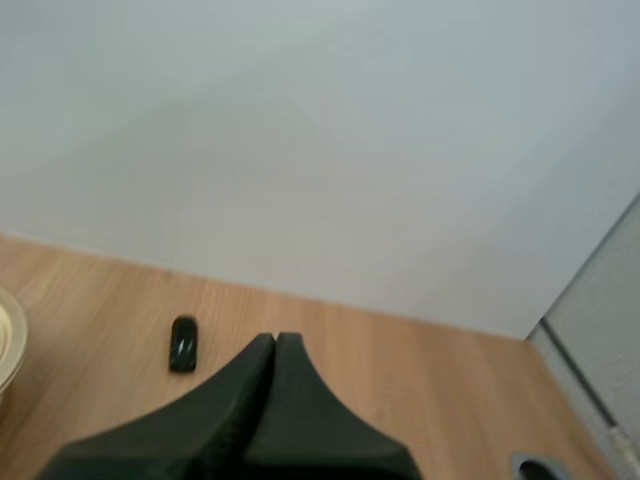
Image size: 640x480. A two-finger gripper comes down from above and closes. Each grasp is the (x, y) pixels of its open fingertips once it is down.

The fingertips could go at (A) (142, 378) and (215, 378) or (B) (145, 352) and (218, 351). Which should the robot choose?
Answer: B

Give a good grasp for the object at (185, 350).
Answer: [[159, 347], [206, 348]]

